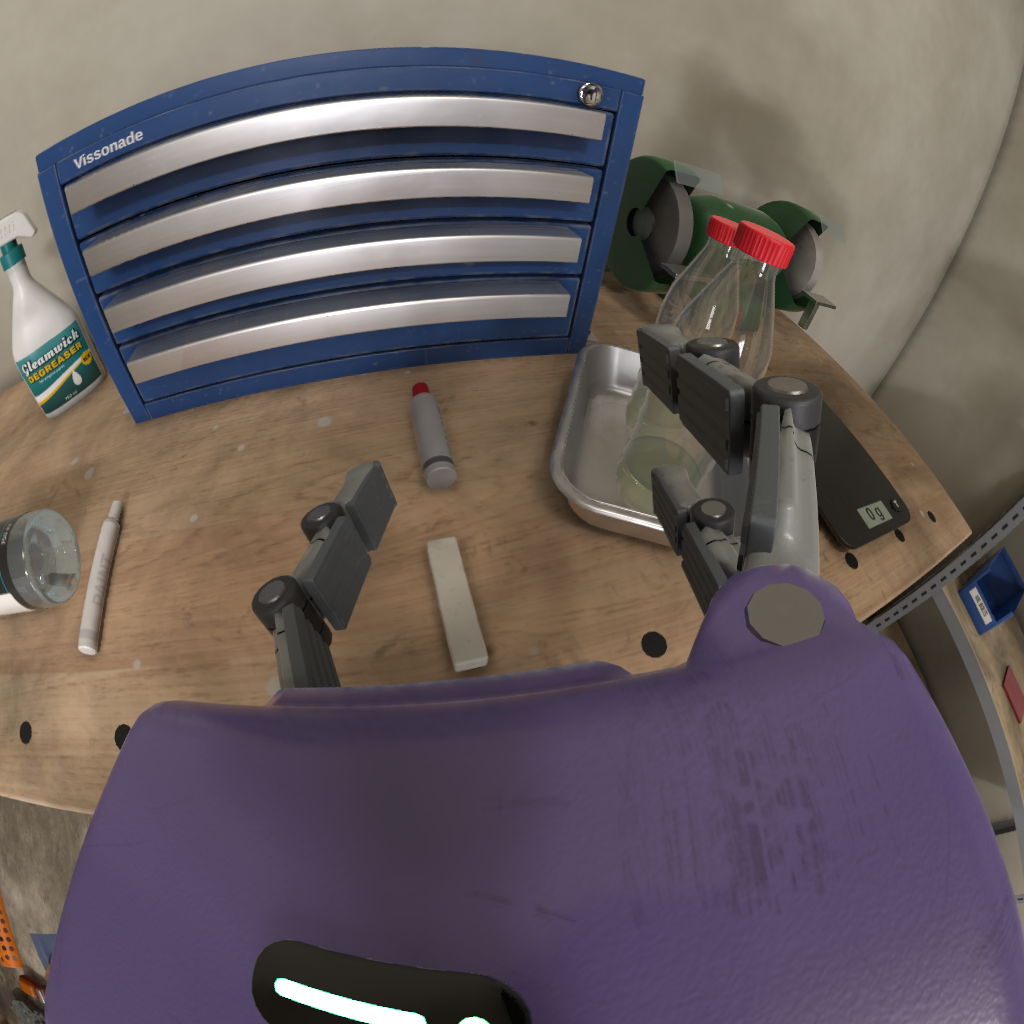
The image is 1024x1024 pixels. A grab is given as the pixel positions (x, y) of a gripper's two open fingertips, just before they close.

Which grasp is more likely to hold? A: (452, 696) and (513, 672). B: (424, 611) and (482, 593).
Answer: B

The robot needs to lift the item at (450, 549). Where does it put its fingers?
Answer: [[421, 611], [487, 598]]

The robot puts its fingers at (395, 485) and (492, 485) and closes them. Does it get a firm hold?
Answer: No

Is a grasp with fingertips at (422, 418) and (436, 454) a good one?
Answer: No

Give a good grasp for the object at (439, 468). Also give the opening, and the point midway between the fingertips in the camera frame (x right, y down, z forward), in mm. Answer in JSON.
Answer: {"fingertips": [[401, 439], [456, 431]], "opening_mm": 45, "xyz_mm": [-68, -62, 347]}

